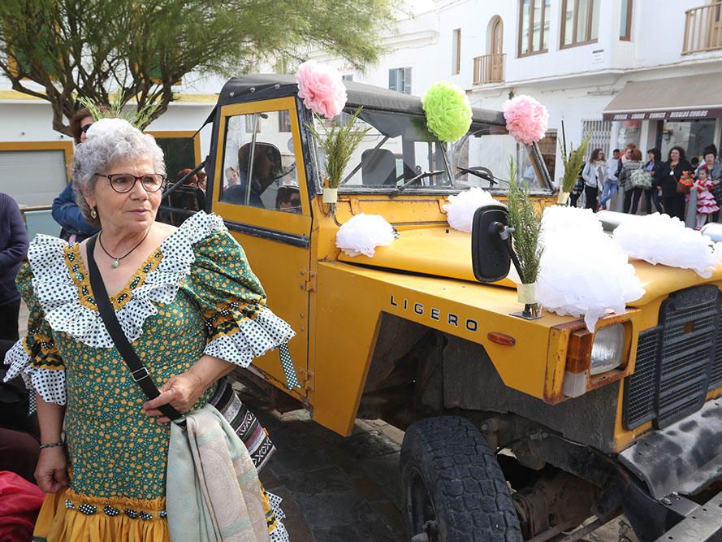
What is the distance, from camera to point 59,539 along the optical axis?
2.02 meters

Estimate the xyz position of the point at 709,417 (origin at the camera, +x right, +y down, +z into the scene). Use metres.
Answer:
(1.42, 0.59, 2.56)

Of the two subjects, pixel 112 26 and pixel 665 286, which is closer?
pixel 665 286

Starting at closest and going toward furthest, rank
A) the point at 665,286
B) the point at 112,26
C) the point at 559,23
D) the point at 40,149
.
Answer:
the point at 665,286
the point at 112,26
the point at 40,149
the point at 559,23

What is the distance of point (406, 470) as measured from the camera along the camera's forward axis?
2713 millimetres

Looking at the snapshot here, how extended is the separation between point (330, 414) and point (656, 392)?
147 centimetres

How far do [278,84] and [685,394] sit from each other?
2478mm

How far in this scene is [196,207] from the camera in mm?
5122

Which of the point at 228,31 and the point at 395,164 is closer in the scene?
the point at 395,164

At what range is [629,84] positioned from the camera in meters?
16.1

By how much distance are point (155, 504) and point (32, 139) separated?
46.5 feet

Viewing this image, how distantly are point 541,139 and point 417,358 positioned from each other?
1.76 m

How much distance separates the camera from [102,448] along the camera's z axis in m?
1.92

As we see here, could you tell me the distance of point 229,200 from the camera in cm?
395

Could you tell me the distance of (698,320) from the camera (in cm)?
249

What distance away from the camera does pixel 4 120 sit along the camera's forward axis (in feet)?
44.5

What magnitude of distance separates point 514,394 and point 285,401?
1597 millimetres

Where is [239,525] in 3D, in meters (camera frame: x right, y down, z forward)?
(-0.36, 0.77, 1.92)

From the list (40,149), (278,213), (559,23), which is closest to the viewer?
(278,213)

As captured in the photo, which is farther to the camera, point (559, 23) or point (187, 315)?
point (559, 23)

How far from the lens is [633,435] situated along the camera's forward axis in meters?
2.30

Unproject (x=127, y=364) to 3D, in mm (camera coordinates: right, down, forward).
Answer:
(-680, 271, 1850)

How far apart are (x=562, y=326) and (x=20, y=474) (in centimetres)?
209
